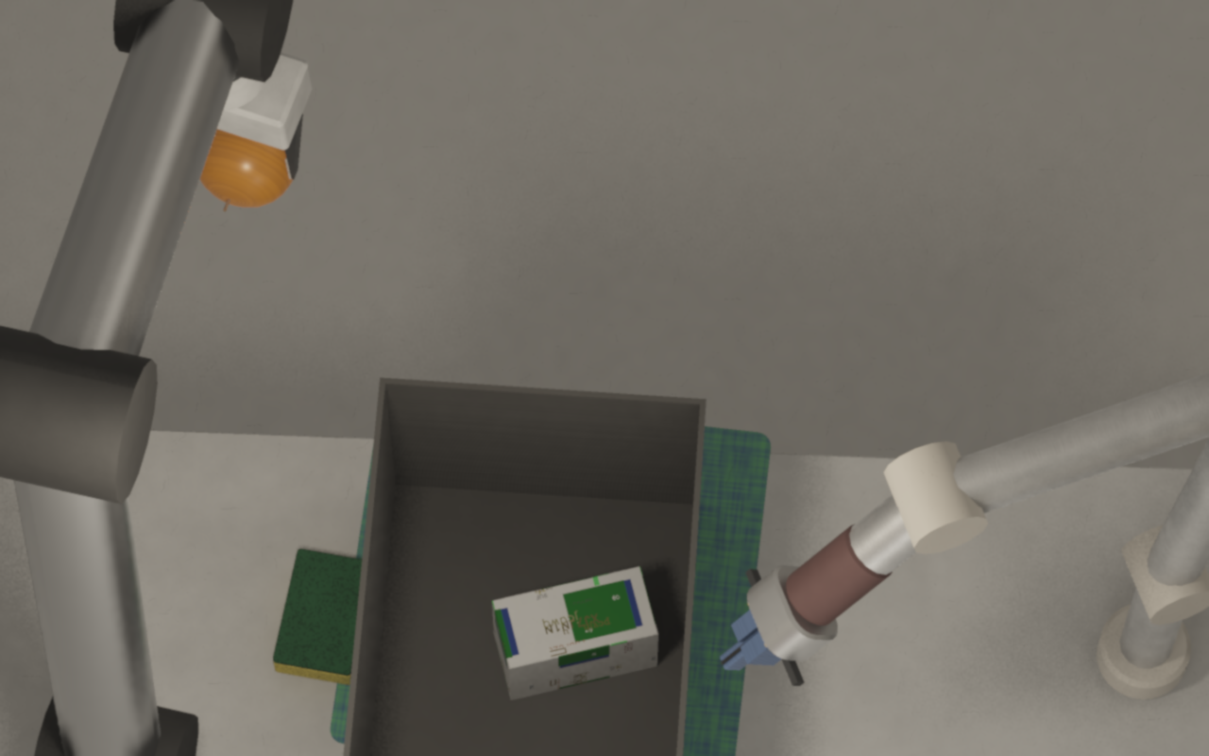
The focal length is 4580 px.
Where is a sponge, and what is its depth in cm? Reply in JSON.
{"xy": [319, 617], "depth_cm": 376.5}
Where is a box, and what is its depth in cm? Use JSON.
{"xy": [575, 633], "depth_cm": 370.5}
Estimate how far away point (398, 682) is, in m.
3.771
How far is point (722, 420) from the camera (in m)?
4.609
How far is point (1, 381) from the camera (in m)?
3.037
